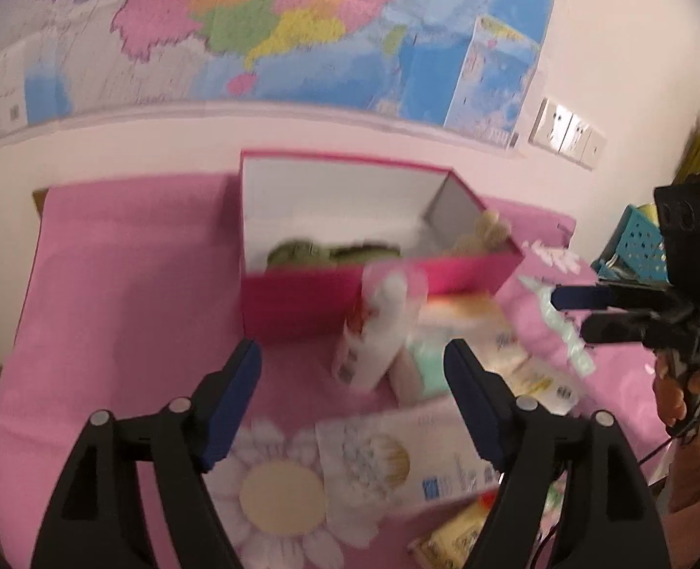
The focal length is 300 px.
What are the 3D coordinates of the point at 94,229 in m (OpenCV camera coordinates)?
(-0.330, -0.064, 0.278)

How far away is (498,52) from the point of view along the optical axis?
11.13 inches

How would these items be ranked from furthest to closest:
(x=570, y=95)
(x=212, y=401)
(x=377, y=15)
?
1. (x=570, y=95)
2. (x=377, y=15)
3. (x=212, y=401)

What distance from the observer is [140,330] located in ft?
0.74

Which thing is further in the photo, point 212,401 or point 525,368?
point 525,368

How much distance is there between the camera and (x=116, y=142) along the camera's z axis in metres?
0.27

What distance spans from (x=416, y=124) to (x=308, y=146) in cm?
14.8

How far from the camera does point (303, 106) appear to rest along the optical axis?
0.31 meters

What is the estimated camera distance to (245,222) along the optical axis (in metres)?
0.34

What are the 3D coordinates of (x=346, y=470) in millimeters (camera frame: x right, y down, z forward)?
(-3, 139, 192)

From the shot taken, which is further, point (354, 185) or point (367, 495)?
point (354, 185)

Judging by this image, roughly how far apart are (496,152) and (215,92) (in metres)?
0.42

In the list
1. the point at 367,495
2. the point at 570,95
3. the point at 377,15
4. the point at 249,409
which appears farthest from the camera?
the point at 570,95

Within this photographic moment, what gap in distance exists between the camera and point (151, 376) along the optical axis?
203 millimetres

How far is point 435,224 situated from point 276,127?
0.26 m

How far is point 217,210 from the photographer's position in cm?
34.4

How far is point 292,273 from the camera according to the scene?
0.20 m

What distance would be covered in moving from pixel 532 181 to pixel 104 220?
696 millimetres

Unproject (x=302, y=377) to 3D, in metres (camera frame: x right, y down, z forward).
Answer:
(-0.039, 0.078, 0.241)

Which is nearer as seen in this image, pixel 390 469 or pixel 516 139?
pixel 390 469

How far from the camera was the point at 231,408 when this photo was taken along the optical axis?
81 millimetres

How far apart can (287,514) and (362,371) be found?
12.3cm

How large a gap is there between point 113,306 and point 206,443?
10.40 inches
